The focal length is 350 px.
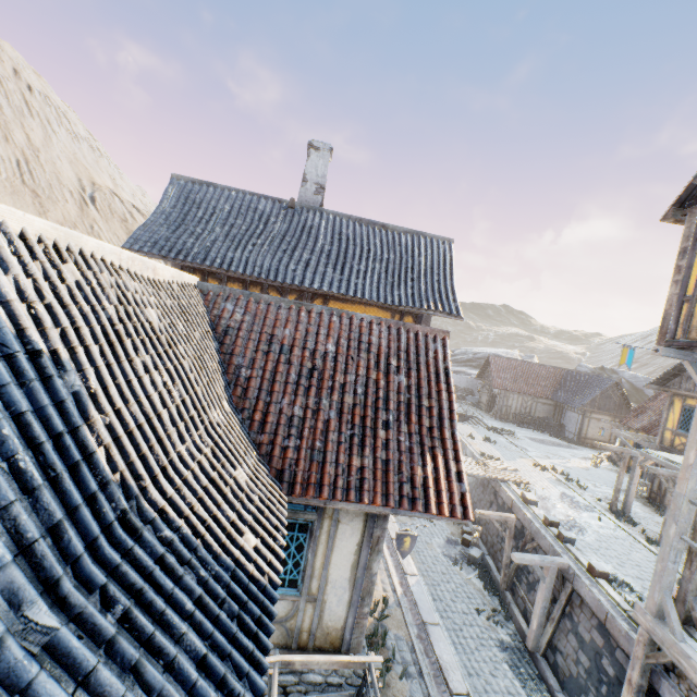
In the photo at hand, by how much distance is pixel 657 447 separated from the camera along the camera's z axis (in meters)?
18.5

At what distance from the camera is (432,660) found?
6.74 meters

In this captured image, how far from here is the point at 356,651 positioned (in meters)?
6.20

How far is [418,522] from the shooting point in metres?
18.3

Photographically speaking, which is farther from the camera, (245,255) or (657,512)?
(657,512)

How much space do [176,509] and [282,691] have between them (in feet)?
15.6

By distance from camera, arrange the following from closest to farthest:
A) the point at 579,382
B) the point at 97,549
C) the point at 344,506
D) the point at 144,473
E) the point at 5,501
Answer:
the point at 5,501 < the point at 97,549 < the point at 144,473 < the point at 344,506 < the point at 579,382

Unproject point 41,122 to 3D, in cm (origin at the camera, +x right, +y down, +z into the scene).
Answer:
(-5597, -4126, 6362)

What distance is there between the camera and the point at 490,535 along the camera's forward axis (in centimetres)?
1628

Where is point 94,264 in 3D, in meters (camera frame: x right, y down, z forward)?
(-2.60, -0.86, 3.56)

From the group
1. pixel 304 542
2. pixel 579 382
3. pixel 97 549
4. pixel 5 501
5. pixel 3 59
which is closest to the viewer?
pixel 5 501

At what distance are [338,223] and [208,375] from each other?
8837 mm

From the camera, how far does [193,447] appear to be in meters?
3.77

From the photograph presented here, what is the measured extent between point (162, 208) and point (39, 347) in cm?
1040

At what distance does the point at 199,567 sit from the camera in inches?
104

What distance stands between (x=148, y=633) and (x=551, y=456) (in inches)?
1059

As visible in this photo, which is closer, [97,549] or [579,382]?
[97,549]

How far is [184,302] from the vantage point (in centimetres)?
593

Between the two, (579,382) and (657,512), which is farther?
(579,382)

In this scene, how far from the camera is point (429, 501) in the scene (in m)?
5.65

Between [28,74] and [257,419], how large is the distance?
106 meters

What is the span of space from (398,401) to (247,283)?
6.28 metres

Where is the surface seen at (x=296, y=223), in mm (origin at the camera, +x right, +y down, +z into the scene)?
(-1779, -4288, 11984)
